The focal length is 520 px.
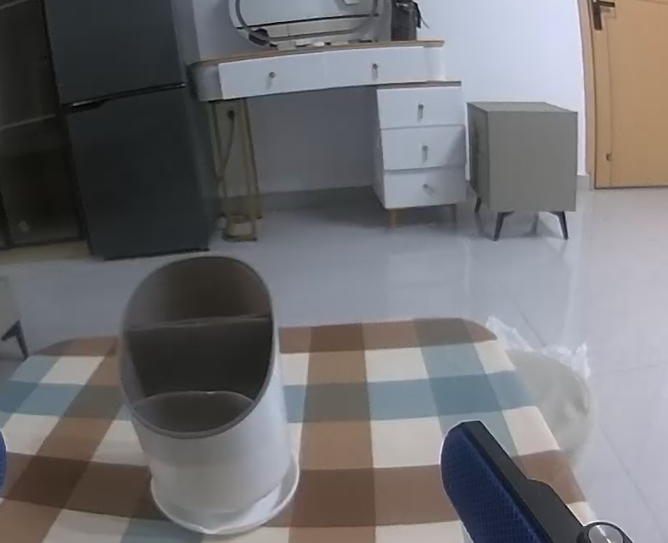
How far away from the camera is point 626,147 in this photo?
8.118 feet

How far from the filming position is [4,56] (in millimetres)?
1691

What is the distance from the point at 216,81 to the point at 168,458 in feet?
5.62

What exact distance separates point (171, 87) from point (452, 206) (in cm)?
123.1

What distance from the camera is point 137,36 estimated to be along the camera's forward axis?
1.64 metres

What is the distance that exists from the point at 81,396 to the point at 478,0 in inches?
93.19

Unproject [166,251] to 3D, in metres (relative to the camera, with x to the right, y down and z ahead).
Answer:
(-0.654, -0.079, 1.983)

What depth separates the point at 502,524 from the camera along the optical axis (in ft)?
0.29

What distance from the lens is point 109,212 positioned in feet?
6.19

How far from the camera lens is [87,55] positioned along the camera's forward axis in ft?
5.37

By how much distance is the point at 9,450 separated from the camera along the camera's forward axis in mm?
421

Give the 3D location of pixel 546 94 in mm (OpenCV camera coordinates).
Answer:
(1081, -850, 2343)

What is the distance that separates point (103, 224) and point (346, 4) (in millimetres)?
1417

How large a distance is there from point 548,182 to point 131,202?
5.172 feet

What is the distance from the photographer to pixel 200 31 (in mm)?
2127

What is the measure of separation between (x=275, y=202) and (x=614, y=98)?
1876mm

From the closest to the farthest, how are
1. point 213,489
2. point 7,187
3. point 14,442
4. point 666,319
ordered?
1. point 213,489
2. point 14,442
3. point 666,319
4. point 7,187

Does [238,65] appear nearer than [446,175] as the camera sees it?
Yes

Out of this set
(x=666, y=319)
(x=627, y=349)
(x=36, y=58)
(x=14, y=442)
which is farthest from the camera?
(x=36, y=58)

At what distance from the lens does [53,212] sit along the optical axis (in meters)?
1.97

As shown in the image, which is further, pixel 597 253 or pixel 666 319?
pixel 597 253

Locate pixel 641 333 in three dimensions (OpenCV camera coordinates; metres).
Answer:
(0.833, 0.160, 1.223)
